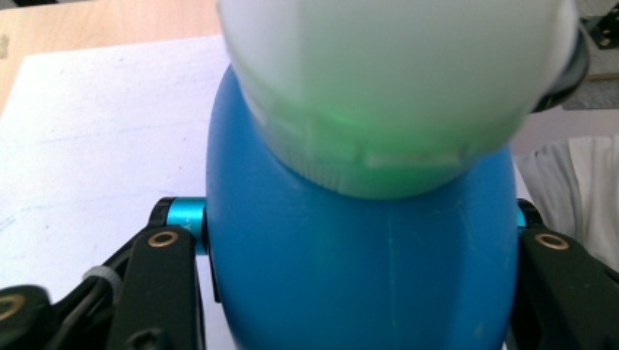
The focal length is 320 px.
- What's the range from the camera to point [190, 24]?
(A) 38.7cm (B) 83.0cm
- A
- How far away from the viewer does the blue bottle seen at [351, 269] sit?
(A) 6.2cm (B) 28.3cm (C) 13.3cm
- A
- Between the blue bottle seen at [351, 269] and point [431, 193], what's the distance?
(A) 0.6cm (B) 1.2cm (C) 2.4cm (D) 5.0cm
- C
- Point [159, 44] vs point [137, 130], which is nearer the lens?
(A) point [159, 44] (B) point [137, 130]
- B
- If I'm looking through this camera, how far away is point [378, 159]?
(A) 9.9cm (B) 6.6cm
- B
